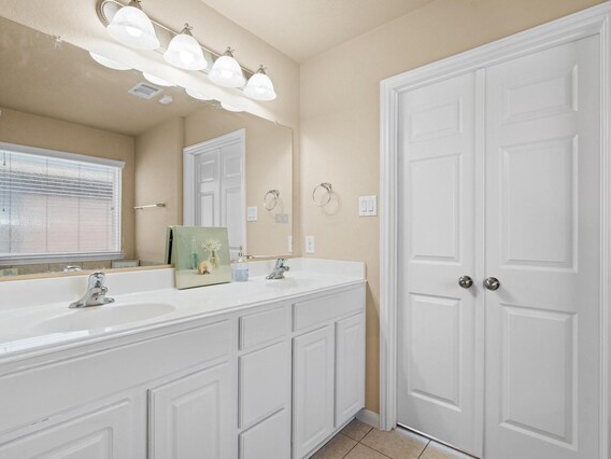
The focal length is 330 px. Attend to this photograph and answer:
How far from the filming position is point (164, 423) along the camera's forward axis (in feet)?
3.41

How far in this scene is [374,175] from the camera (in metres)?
1.96

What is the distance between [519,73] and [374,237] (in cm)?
106

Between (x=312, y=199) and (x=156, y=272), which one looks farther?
(x=312, y=199)

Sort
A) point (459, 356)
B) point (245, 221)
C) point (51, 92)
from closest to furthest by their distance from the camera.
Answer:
1. point (51, 92)
2. point (459, 356)
3. point (245, 221)

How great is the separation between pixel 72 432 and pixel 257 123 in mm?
1728

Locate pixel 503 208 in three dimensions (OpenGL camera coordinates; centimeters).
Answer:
(95, 10, -157)

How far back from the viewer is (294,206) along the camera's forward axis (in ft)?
7.65

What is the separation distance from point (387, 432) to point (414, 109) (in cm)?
183

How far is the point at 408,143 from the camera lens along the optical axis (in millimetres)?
1878

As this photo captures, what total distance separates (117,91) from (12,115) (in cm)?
40

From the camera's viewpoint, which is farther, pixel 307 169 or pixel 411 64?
pixel 307 169

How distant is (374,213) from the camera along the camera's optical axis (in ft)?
6.38

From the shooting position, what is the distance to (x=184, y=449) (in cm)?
108

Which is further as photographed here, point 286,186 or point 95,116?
point 286,186

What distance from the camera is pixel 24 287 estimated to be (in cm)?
120

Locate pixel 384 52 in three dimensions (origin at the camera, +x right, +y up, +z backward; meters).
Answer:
(0.47, 1.05, -1.94)

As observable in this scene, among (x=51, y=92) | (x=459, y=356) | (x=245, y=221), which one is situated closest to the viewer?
(x=51, y=92)

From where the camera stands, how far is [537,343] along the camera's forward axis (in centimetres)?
149

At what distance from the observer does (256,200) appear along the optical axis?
6.91ft

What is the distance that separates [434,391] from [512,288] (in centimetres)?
70

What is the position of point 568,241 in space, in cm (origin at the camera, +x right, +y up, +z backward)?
(114, -5, -142)

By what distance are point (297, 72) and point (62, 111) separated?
1509 mm
